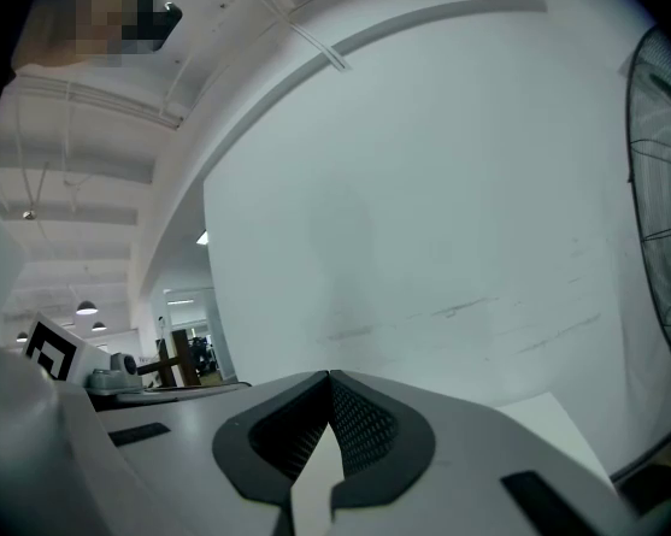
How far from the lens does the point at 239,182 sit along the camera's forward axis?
31.74 inches

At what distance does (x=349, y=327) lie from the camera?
0.51m

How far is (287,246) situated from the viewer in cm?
63.2

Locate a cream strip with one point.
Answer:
(310,490)

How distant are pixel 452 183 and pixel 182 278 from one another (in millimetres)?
4758

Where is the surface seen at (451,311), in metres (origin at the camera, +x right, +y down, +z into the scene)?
(0.279, 0.101, 0.388)

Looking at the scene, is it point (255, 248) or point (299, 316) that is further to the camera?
point (255, 248)

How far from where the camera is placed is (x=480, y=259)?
36.4 centimetres

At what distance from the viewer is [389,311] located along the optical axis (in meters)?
0.46

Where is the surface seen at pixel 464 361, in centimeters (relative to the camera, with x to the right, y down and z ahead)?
(31.7, 22.5, 35.8)

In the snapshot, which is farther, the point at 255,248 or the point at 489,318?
the point at 255,248

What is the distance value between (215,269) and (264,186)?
530 millimetres

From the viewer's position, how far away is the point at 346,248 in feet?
1.73

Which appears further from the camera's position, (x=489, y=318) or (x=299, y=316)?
(x=299, y=316)

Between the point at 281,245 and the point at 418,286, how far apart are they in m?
0.48

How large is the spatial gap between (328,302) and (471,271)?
39.8cm

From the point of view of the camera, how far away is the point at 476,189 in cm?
37.0

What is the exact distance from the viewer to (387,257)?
47.1 cm
